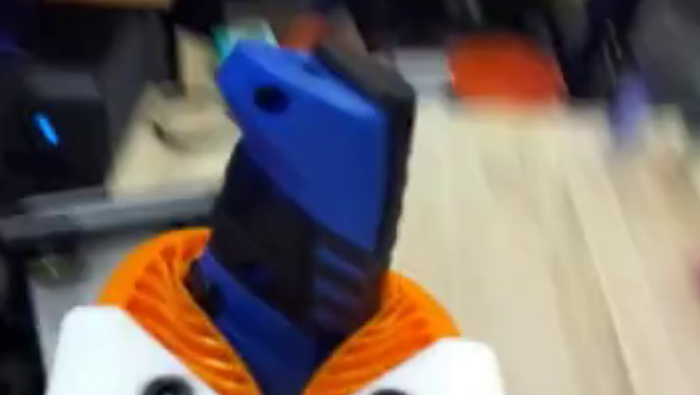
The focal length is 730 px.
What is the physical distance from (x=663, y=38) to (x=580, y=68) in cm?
64.7

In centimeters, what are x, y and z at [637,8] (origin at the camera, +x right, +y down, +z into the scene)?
(80.8, -53.8, 218.7)

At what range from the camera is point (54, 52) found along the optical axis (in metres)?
1.401

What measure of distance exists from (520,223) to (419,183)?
0.112 meters

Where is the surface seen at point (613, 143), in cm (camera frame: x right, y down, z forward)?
(31.1, -6.4, 91.5)

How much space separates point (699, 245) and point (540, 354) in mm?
255

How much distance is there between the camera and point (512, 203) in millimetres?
807

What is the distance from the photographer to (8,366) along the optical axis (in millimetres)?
368

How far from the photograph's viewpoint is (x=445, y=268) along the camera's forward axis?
2.336ft

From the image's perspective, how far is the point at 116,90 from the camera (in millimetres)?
1454

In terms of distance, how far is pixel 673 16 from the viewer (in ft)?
9.538

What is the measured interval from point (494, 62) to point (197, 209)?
0.806 m

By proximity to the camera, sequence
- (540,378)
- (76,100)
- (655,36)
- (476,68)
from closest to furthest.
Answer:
1. (540,378)
2. (476,68)
3. (76,100)
4. (655,36)

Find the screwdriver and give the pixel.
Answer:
[302,217]

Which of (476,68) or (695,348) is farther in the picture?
(476,68)

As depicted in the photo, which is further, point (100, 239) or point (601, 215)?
point (601, 215)

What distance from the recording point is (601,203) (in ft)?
2.709

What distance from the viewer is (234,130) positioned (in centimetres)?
83.9
